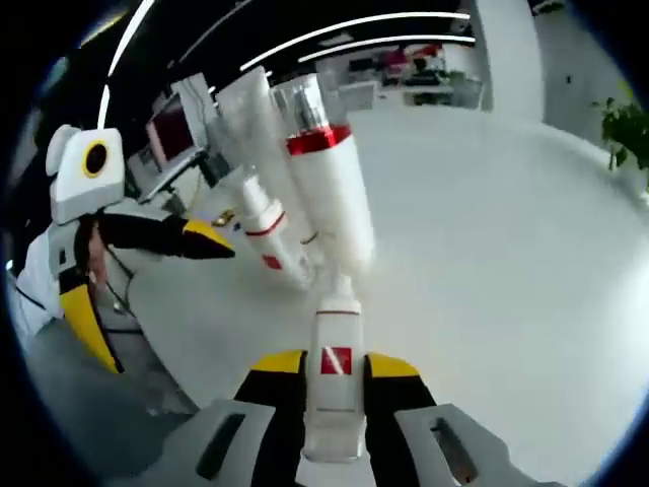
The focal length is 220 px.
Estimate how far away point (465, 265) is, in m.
0.173
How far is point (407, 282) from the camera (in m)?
0.180
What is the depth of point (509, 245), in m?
0.171
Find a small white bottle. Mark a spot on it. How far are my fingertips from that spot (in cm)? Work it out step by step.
Where the fingertips would meet: pixel (355, 341), depth ≈ 12.8 cm
Small white bottle: pixel (271, 235), depth ≈ 14.5 cm
Ahead = object depth − fingertip depth = 14.5 − 12.8 = 1.7 cm
Right of the fingertips ≈ -5.8 cm
Down from the fingertips ≈ -6.8 cm
Straight-line distance = √(ahead² + right² + down²) = √(1.7² + (-5.8)² + (-6.8)²) = 9.1 cm
